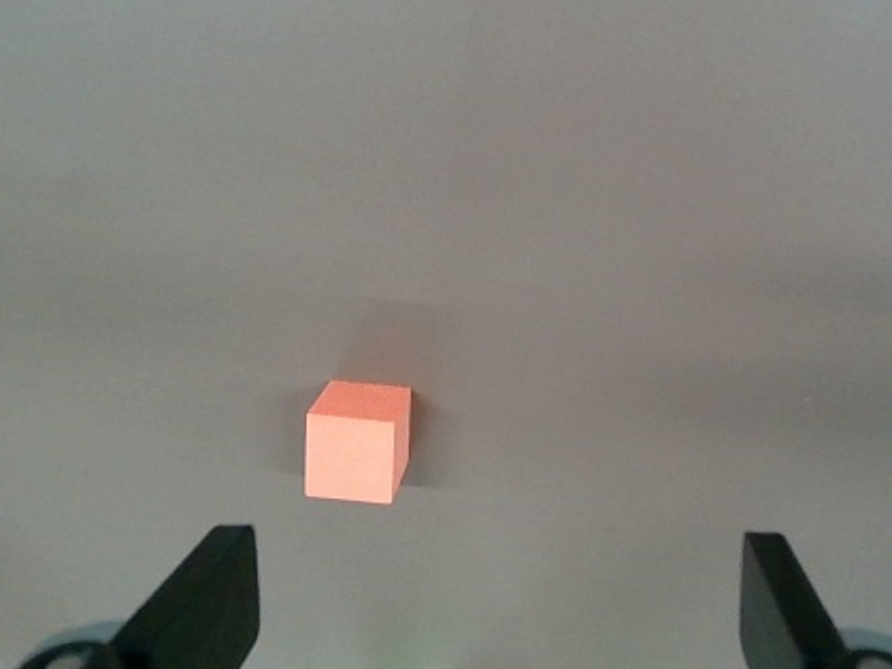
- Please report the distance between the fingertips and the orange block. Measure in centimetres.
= 41.7
